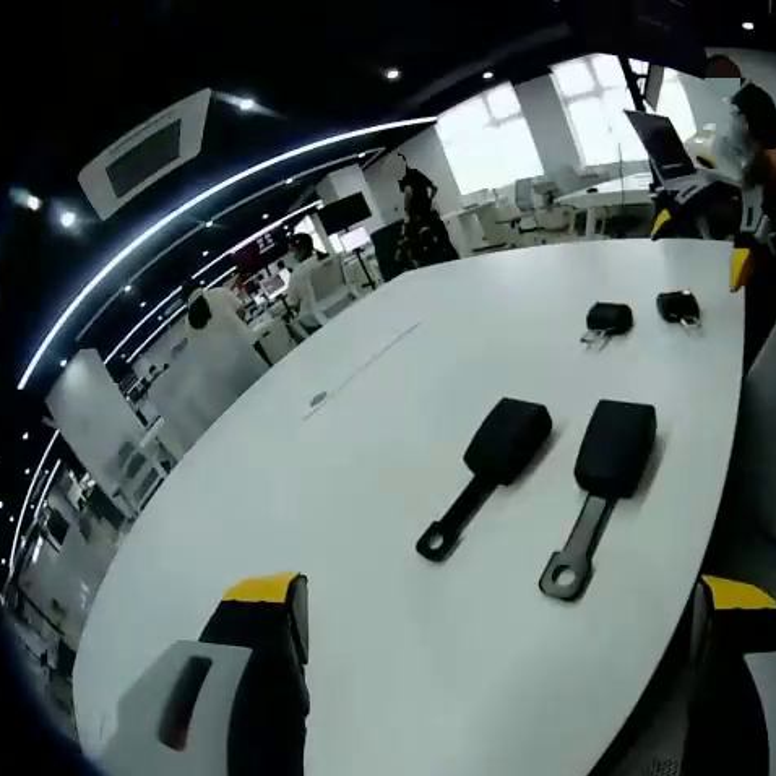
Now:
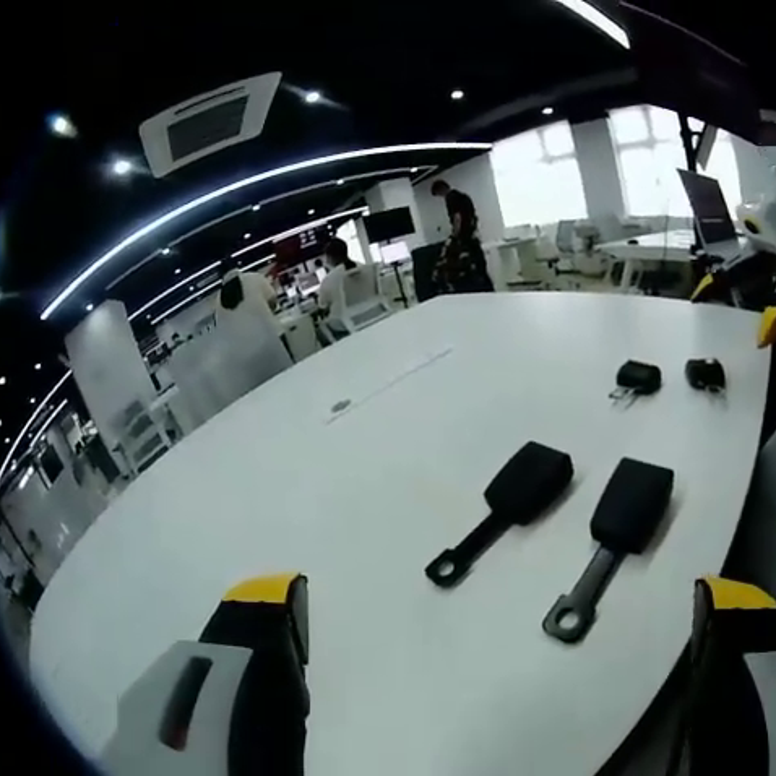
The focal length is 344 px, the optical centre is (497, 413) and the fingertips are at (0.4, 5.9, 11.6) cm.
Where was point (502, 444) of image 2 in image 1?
[478, 406]
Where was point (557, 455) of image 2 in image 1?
[532, 407]
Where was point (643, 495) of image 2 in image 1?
[626, 436]
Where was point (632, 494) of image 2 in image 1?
[614, 436]
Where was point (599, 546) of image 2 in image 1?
[588, 495]
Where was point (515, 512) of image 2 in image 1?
[497, 472]
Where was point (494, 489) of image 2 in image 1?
[473, 452]
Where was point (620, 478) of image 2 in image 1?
[600, 421]
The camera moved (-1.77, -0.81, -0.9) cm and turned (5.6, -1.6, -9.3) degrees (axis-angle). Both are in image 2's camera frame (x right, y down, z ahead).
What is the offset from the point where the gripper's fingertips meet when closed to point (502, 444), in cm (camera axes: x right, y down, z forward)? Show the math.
Same point in image 1: (478, 406)
Lens distortion: small
Without the rotation = (478, 406) rotated by (-5.6, 1.6, 9.3) degrees = (486, 437)
Disparity in x = 486 - 502 = -16 px
Pixels from centre = 486 - 497 = -11 px
Depth = (focal length * move right - pixels from centre * move ahead) / disparity = (344 * (-1.77) - (-11) * (-0.9)) / (-16) = (-608.88 - 9.9) / (-16) = -618.78 / (-16) = 38.7 cm
Right of the camera = (x - centre x) * depth / focal length = (502 - 497) * 38.7 / 344 = 0.6 cm
Down from the camera = (y - centre y) * depth / focal length = (444 - 413) * 38.7 / 344 = 3.5 cm
Offset = (right, down, depth) - fingertips = (0.6, 3.5, 38.7) - (0.4, 5.9, 11.6) = (0.2, -2.4, 27.1) cm
Between the fingers? no
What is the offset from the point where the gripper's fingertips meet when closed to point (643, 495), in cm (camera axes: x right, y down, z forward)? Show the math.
Same point in image 1: (626, 436)
Lens distortion: too large to triangulate
Estimated depth ≈ 23.8 cm
Right of the camera ≈ 11.0 cm
Down from the camera ≈ 6.2 cm
Offset = (right, down, depth) - fingertips = (11.0, 6.2, 23.8) - (0.4, 5.9, 11.6) = (10.6, 0.3, 12.2) cm
Between the fingers? no
